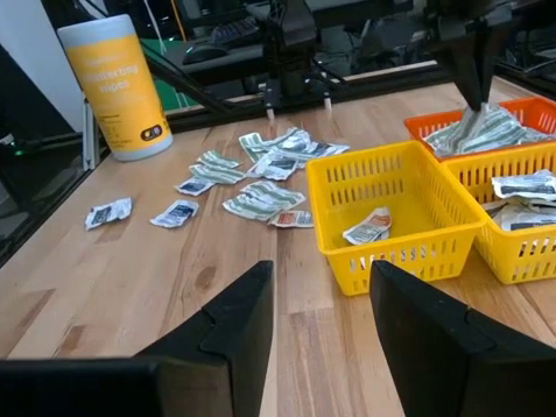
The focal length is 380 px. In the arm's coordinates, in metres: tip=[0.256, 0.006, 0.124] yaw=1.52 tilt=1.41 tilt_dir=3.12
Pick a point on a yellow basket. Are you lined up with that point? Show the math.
Yellow basket: pixel (547, 199)
Where the gripper would land if lowered straight down: below the image
Gap right in the image ~ 0.162 m
Gap up in the image ~ 0.158 m
Image right, in the arm's axes = (cos(yaw), sin(yaw)) = (cos(1.52), sin(1.52)) = (0.051, 0.999)
Image up, in the arm's axes = (-sin(yaw), cos(yaw)) = (-0.999, 0.051)
Move = gap right * image right + gap up * image up = 0.162 * (0.051, 0.999) + 0.158 * (-0.999, 0.051) = (-0.150, 0.170) m
Goal = tip + move = (0.256, 0.006) + (-0.150, 0.170) = (0.106, 0.176) m
Length of the move = sqrt((-0.150)**2 + 0.170**2) = 0.227 m
Lined up (within 0.02 m)? 0.227 >= 0.02, so no
